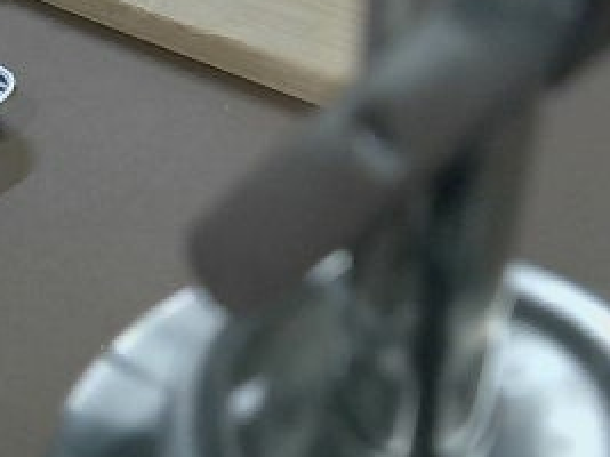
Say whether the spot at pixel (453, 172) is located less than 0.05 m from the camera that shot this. No.
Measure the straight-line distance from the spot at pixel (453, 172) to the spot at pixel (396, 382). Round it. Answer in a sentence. The distance is about 0.03 m.
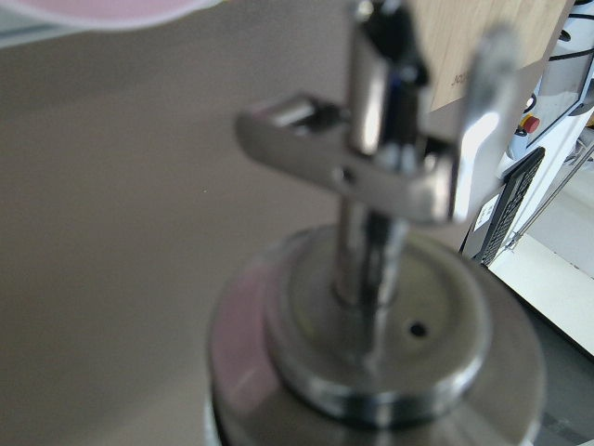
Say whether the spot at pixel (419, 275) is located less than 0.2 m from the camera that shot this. Yes.
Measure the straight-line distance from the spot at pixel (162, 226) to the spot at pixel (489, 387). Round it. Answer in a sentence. The distance is about 0.22 m.
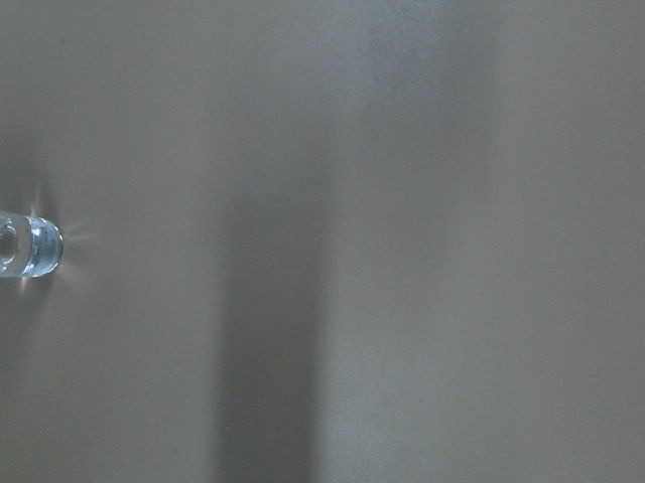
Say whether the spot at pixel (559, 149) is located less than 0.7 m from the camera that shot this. Yes.
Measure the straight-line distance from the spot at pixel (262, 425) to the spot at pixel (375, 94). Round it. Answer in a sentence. The distance is about 0.33 m.
